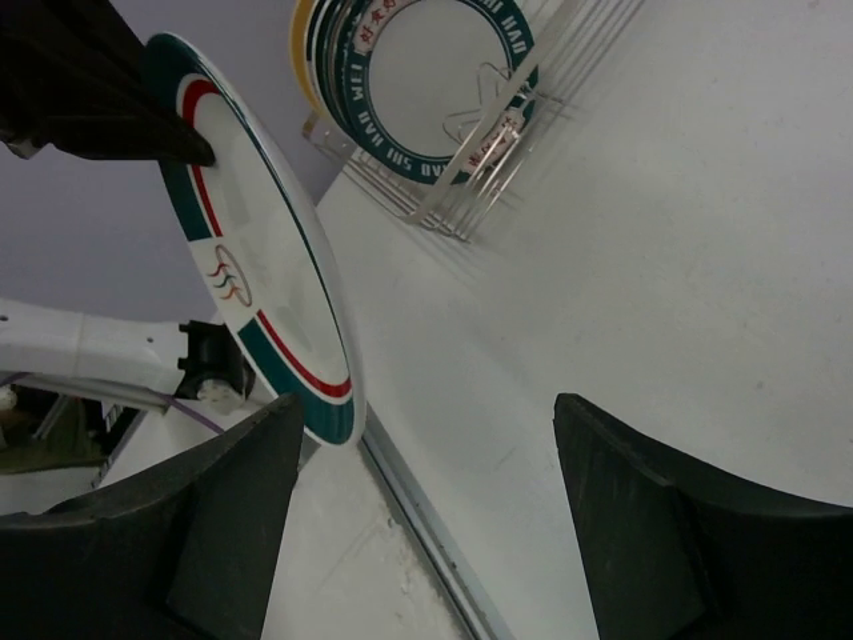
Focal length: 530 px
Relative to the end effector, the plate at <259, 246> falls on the left.
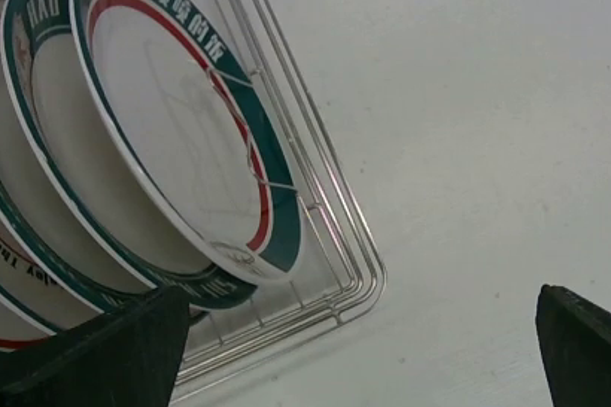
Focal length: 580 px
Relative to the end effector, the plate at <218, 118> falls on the left.
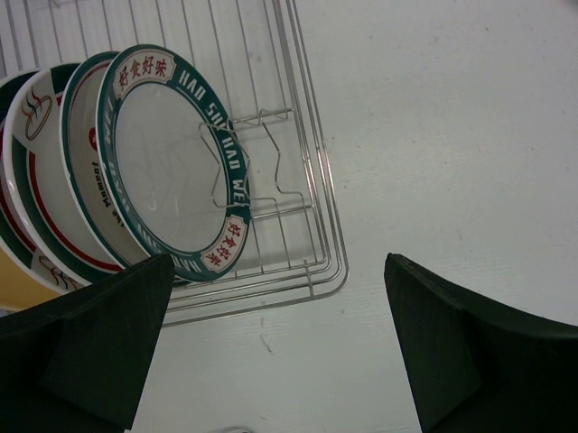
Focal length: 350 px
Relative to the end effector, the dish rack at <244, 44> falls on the left.
